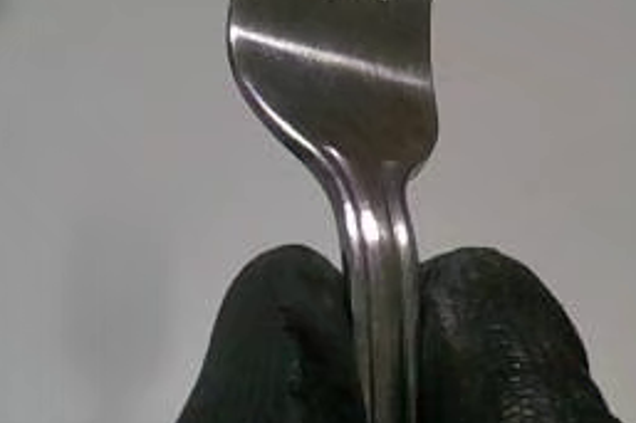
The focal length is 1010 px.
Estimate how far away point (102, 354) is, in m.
0.246
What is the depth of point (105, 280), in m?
0.266
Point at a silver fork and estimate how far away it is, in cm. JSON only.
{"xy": [332, 70], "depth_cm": 11.3}
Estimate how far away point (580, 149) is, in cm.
31.2
